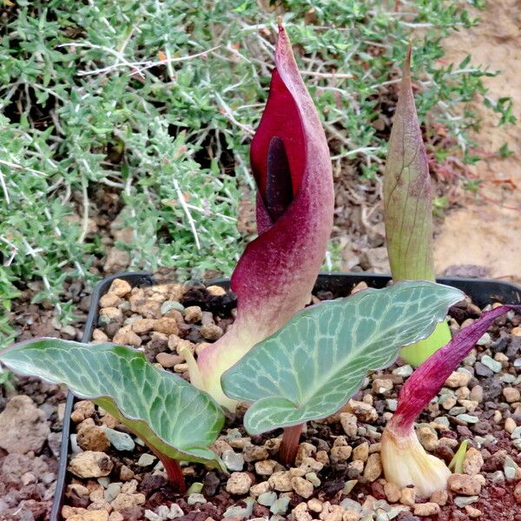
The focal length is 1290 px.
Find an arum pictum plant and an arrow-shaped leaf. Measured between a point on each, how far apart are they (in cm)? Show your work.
Arum pictum plant: pixel (278, 222), depth ≈ 44.7 cm
Arrow-shaped leaf: pixel (333, 352), depth ≈ 44.3 cm
Gap in the image plane ≈ 4.8 cm
Depth gap = 44.7 − 44.3 = 0.4 cm
Total distance = √(gap in the image plane² + depth gap²) = √(4.8² + 0.4²) = 4.8 cm
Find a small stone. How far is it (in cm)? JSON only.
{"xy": [90, 464], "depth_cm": 46.2}
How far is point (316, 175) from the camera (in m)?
0.442
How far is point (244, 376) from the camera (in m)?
0.436
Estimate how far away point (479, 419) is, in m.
0.500
